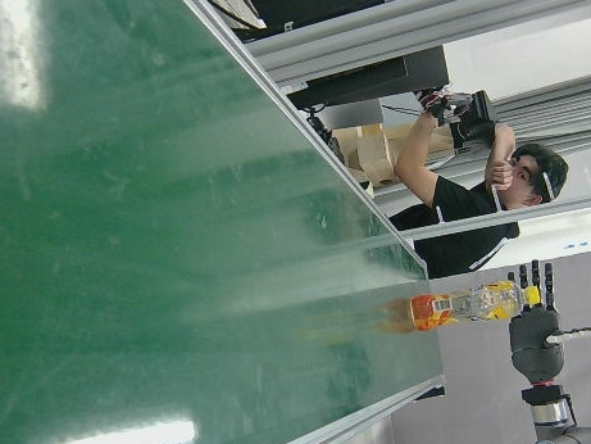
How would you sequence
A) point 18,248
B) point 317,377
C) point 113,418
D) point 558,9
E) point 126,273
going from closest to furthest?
point 18,248 → point 113,418 → point 126,273 → point 317,377 → point 558,9

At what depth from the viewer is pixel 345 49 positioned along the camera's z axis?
2.169ft

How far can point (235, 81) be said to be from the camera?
0.389 metres

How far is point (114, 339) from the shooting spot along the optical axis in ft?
0.692

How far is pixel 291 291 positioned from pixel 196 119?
148 mm

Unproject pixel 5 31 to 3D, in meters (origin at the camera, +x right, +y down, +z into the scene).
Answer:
(-0.093, -0.061, 0.198)

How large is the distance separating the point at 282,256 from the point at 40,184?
0.230 metres

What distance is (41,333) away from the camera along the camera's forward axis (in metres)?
0.180

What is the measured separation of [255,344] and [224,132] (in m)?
0.124

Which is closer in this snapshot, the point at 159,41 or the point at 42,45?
the point at 42,45

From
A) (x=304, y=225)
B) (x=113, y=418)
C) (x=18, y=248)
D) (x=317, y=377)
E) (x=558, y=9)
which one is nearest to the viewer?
(x=18, y=248)

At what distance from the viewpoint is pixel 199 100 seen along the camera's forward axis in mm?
328

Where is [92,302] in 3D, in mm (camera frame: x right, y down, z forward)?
(-69, 27, 204)

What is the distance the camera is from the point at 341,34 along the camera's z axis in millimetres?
648

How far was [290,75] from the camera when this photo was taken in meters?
0.687

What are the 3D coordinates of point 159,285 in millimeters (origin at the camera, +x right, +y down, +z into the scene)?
(-56, 26, 248)

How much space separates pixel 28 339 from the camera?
0.574 feet

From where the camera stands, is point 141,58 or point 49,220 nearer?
point 49,220

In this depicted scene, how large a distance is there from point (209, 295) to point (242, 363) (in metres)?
0.047

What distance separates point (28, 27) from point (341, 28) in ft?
1.574

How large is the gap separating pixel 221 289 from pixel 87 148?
107mm

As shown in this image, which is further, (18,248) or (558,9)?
(558,9)

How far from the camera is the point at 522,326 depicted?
1.293 m
